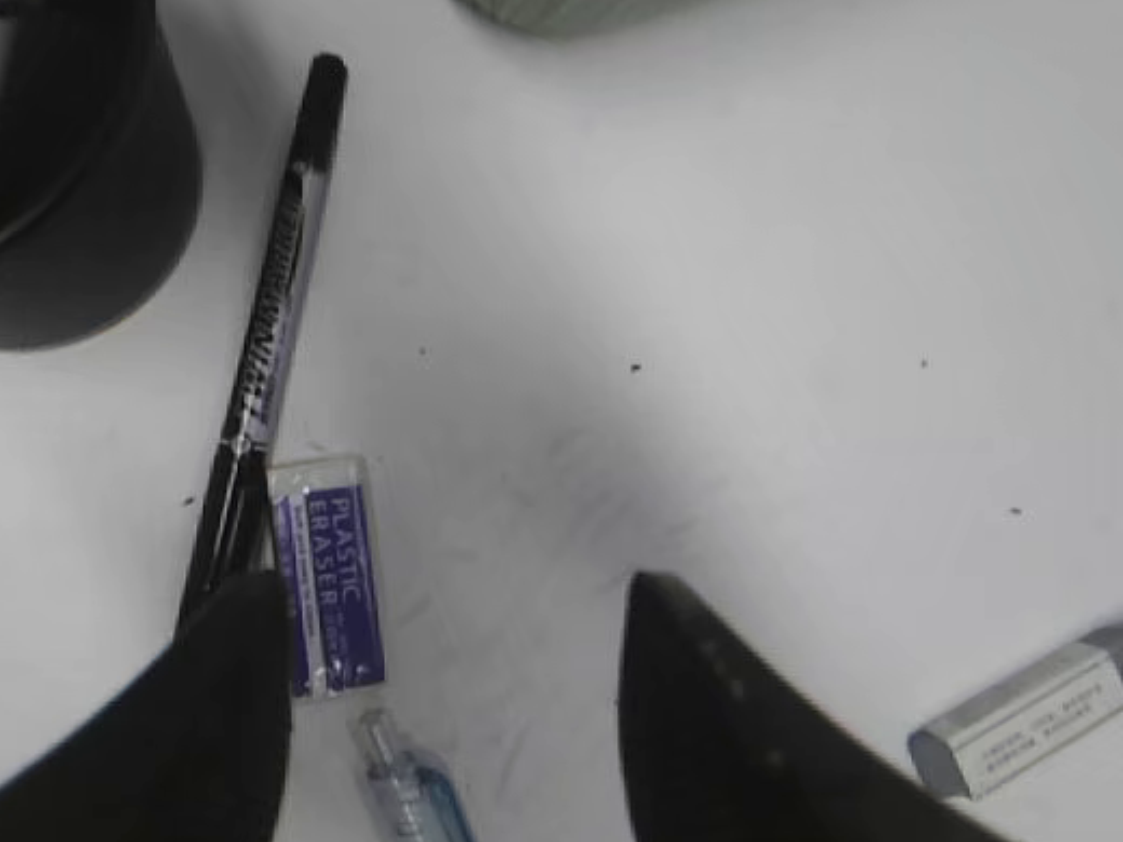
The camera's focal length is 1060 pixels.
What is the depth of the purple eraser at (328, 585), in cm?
22.2
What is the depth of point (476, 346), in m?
0.243
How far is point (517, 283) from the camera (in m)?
0.245
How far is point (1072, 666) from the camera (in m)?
0.248
